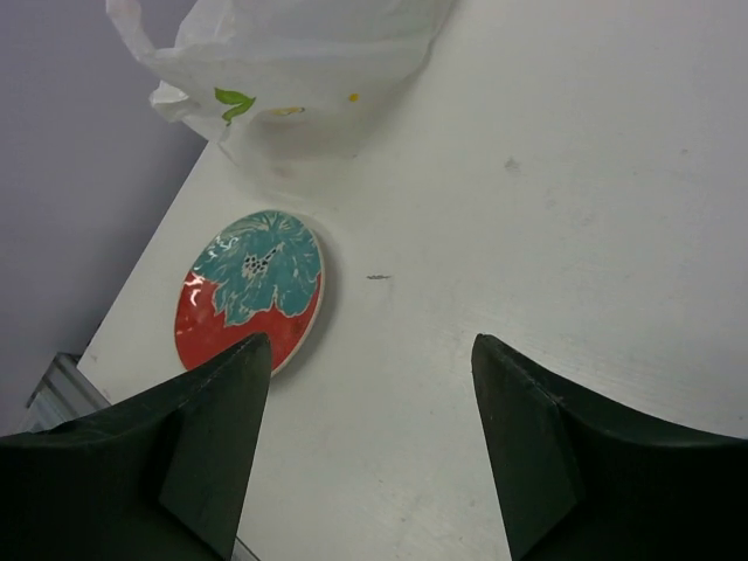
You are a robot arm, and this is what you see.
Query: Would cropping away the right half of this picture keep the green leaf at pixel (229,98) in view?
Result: yes
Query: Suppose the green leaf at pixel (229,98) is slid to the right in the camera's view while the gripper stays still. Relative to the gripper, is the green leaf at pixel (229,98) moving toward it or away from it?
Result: toward it
